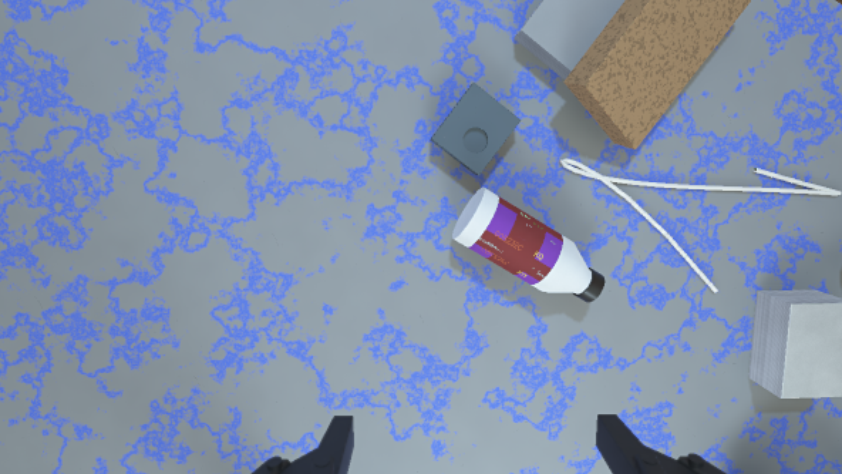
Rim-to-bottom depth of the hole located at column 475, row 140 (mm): 4
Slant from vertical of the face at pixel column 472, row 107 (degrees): 90
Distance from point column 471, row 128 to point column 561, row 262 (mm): 142
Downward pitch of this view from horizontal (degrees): 79
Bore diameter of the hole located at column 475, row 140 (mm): 23
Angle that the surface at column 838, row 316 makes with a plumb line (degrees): 90
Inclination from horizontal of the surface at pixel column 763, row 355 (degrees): 90
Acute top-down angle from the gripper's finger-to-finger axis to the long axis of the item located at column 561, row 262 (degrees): 31
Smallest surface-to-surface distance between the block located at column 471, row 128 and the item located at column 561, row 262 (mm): 11
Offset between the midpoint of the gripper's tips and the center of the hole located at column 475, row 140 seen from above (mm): 124
